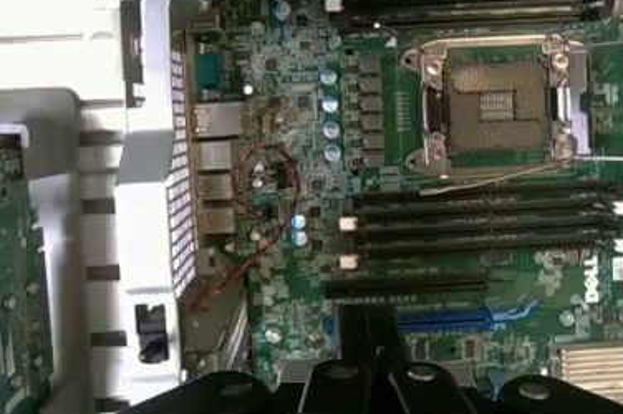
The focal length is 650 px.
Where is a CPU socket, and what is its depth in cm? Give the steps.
Location: (501, 96)
Opposite edges: (421, 109), (579, 103)
Size in pixels = √((579 - 421)² + (109 - 103)²) = 158 px
True size ≈ 8.6 cm
Depth = focal length × true size / size in pixels = 650 × 8.6 / 158 = 35.4 cm
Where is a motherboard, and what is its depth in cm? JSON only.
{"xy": [441, 126], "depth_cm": 35.8}
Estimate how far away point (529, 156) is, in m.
0.360
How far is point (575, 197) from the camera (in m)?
0.360
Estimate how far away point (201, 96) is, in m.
0.346
